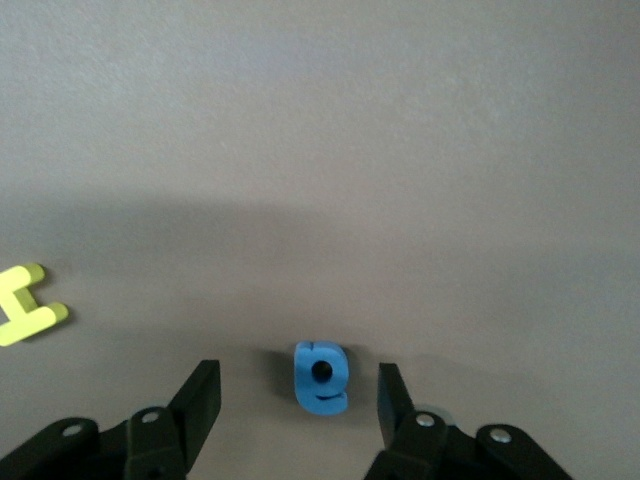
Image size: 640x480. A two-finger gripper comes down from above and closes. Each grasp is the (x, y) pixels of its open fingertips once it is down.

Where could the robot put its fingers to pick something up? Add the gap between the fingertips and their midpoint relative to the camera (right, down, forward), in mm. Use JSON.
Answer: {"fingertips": [[272, 372], [370, 373]], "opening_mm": 44, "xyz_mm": [-1, 58, 174]}

